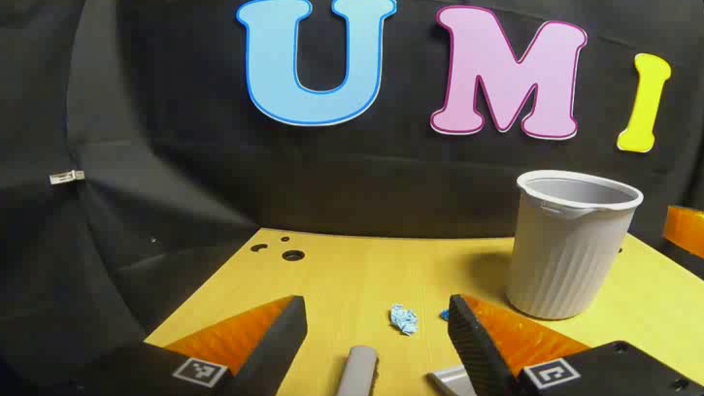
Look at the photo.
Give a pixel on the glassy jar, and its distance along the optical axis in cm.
I can't spot any glassy jar.
Locate a ribbed white garbage bin with one point.
(x=570, y=244)
Is point (x=301, y=380) more remote from the camera than point (x=553, y=179)? (Y/N)
N
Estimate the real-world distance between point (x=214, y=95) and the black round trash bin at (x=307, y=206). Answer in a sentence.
This photo doesn't show any black round trash bin.
At which pixel can you see the yellow desktop, and how far away, in cm?
(x=380, y=270), 65 centimetres
